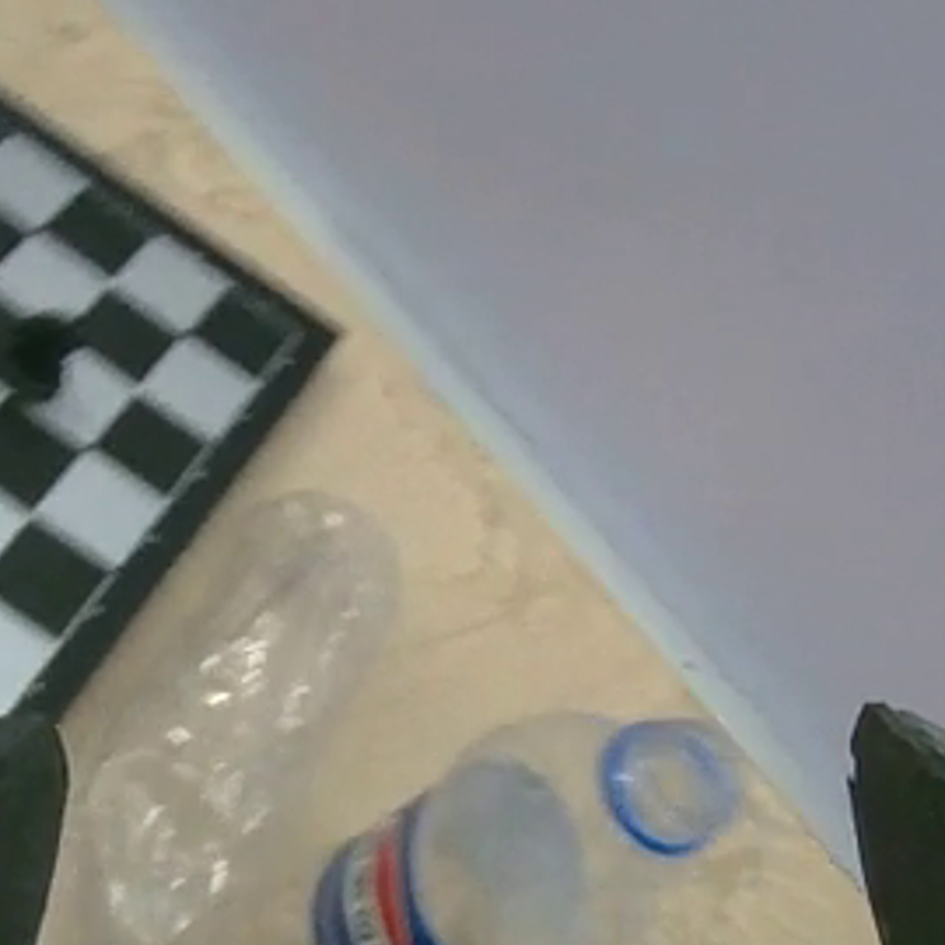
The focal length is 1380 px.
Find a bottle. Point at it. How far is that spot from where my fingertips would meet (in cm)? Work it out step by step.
Where the fingertips would meet: at (452, 743), depth ≈ 14.9 cm
Bottle: at (208, 750), depth ≈ 49.6 cm
Ahead = object depth − fingertip depth = 49.6 − 14.9 = 34.7 cm
Right of the fingertips ≈ -9.1 cm
Down from the fingertips ≈ 4.4 cm
Straight-line distance = √(ahead² + right² + down²) = √(34.7² + (-9.1)² + 4.4²) = 36.1 cm
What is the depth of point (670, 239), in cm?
54.3
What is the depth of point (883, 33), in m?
0.449
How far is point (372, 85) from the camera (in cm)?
60.3
